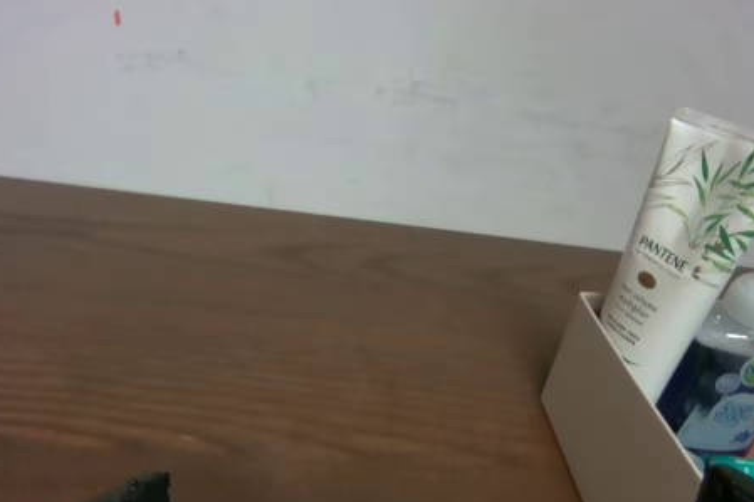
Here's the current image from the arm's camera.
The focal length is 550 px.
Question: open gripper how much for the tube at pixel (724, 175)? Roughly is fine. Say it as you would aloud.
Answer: Six centimetres

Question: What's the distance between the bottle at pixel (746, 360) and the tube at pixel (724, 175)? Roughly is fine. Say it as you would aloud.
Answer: Twelve centimetres

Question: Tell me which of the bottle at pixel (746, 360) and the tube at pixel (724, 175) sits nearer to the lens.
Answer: The tube

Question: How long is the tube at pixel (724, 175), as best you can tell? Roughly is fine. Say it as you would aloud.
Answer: Thirteen centimetres

